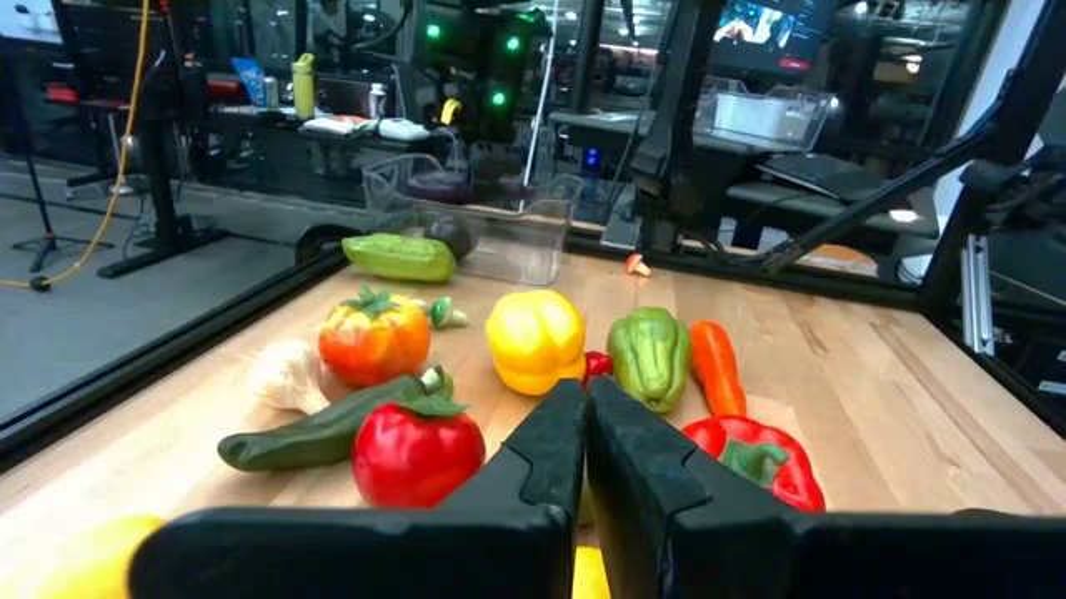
Operator: Would you mind estimating how wide the yellow pepper at (535, 326) is (cm)?
Robot: 7.3 centimetres
Operator: Please tell me the depth of the tomato at (375, 326) as seen from the camera. [cm]
Robot: 39.1 centimetres
Operator: checking depth order, the yellow pepper at (535, 326) or the red pepper at (757, 450) nearer the camera?
Robot: The red pepper
